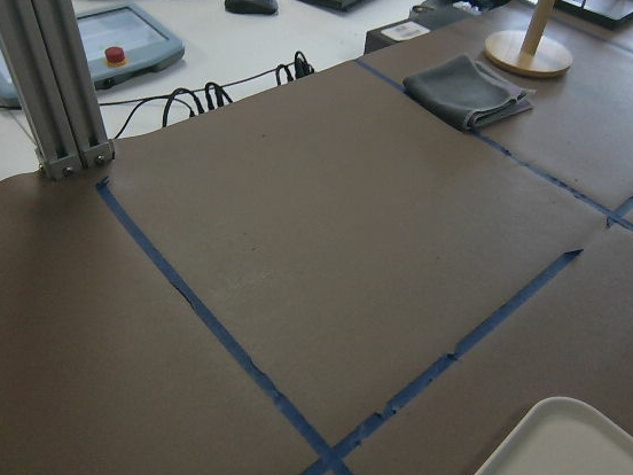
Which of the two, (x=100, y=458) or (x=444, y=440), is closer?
(x=100, y=458)

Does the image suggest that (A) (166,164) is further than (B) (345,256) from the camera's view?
Yes

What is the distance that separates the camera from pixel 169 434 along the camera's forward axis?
14.21 inches

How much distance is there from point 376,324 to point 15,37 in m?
0.372

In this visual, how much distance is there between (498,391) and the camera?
399 mm

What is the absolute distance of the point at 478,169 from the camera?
0.584m

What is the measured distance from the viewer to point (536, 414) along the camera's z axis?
38.0 centimetres

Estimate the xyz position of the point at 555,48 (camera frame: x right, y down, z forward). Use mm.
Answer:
(354, -279, 780)

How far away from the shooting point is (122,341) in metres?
0.407

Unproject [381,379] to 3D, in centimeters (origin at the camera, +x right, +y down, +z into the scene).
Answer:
(4.8, 10.6, 40.0)

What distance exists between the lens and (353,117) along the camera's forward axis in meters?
0.636

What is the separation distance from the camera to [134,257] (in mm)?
464

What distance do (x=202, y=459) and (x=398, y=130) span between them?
421 millimetres

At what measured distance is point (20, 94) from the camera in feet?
1.497

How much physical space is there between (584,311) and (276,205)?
0.292 meters

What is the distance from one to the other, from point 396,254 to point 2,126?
1.982 ft

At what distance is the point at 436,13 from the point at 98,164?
0.705 metres

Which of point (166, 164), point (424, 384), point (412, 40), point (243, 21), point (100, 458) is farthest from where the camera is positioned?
point (243, 21)

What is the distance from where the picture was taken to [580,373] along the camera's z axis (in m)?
0.414

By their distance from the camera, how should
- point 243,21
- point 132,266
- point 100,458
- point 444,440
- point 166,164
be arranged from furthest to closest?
1. point 243,21
2. point 166,164
3. point 132,266
4. point 444,440
5. point 100,458

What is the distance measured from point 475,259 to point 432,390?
5.71 inches

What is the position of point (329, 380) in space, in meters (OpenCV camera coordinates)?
(0.010, 0.106, 0.396)

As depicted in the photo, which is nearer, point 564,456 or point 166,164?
point 564,456
